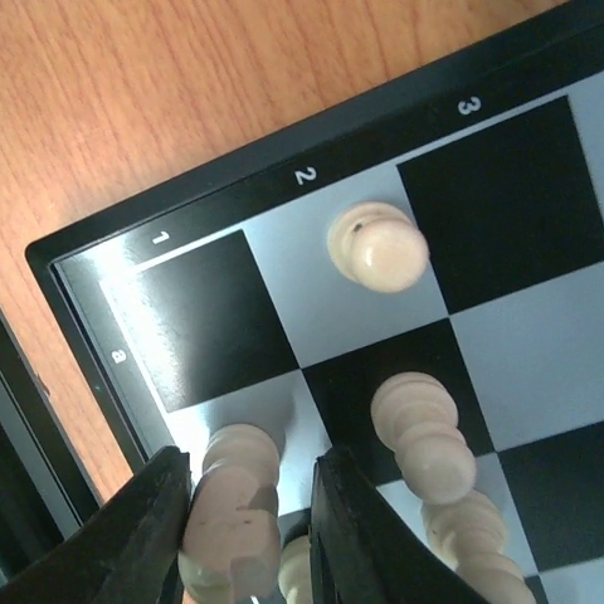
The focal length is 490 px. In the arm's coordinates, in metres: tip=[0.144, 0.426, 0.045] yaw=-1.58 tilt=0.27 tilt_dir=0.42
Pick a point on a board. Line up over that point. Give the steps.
Board: pixel (209, 315)
Going straight down, the gripper lands at: (256, 475)
Offset right in the image ≈ -0.011 m
Offset up in the image ≈ 0.029 m
Image right, in the arm's axes = (cos(yaw), sin(yaw)) = (cos(-1.58), sin(-1.58)) = (-0.009, -1.000)
Image up, in the arm's axes = (-sin(yaw), cos(yaw)) = (1.000, -0.009)
Move = offset right * image right + offset up * image up = -0.011 * (-0.009, -1.000) + 0.029 * (1.000, -0.009) = (0.029, 0.011) m
Target = tip + move = (0.144, 0.426) + (0.029, 0.011) = (0.173, 0.437) m
Length of the move = sqrt(0.029^2 + 0.011^2) = 0.031 m
Lined up already (within 0.02 m)? 0.031 >= 0.02, so no
